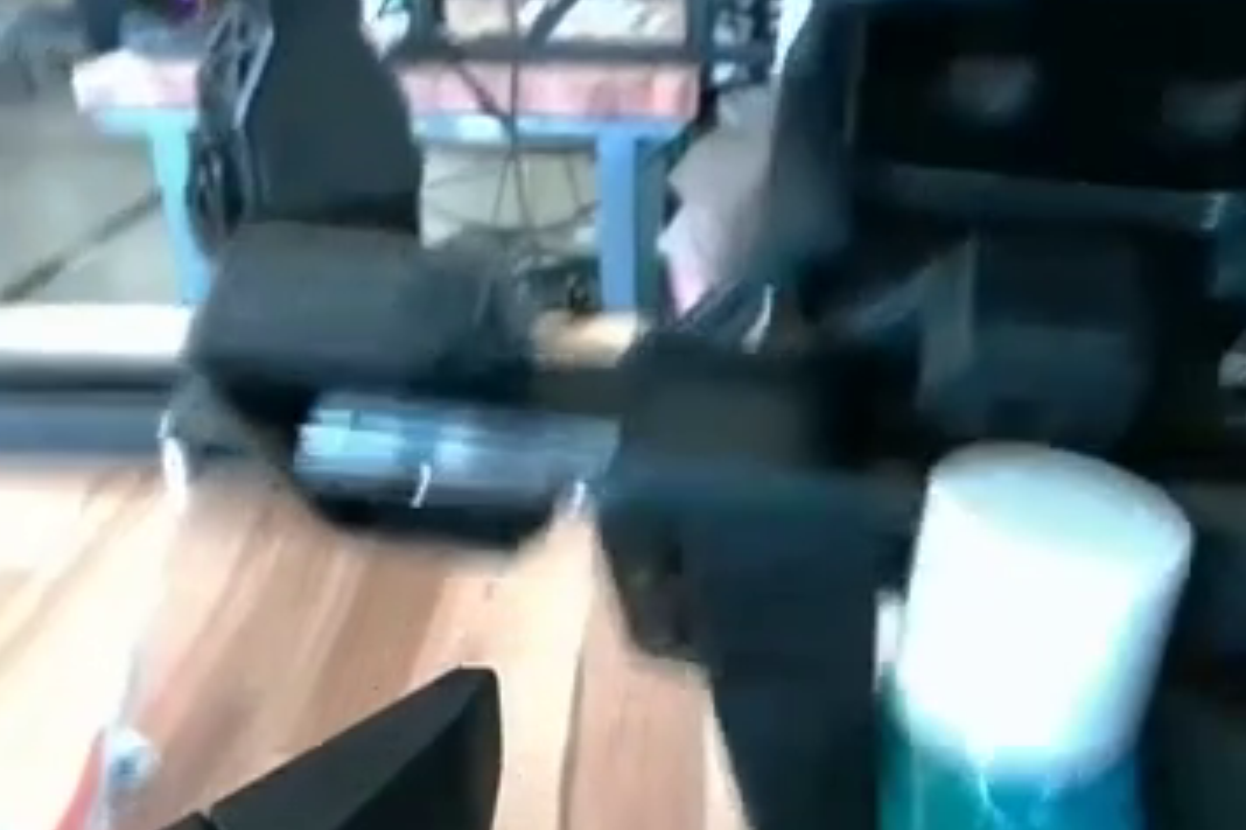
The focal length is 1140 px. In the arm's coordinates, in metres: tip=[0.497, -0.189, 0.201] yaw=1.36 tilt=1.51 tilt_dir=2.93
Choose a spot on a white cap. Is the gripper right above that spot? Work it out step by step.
White cap: pixel (1041, 618)
Where the gripper would land: (826, 743)
Error right in the image ≈ 0.016 m
Error up in the image ≈ -0.008 m, ignoring height (the point only appears above the landing spot because of the viewpoint)
Image right, in the arm's axes = (cos(yaw), sin(yaw)) = (cos(1.36), sin(1.36)) = (0.209, 0.978)
Image up, in the arm's axes = (-sin(yaw), cos(yaw)) = (-0.978, 0.209)
Move = error right × image right + error up × image up = 0.016 × (0.209, 0.978) + (-0.008) × (-0.978, 0.209) = (0.011, 0.014) m
New position = tip + move = (0.497, -0.189) + (0.011, 0.014) = (0.508, -0.175) m
Length of the move = √(0.011² + 0.014²) = 0.018 m
Lined up (within 0.02 m)? 0.018 < 0.02, so yes
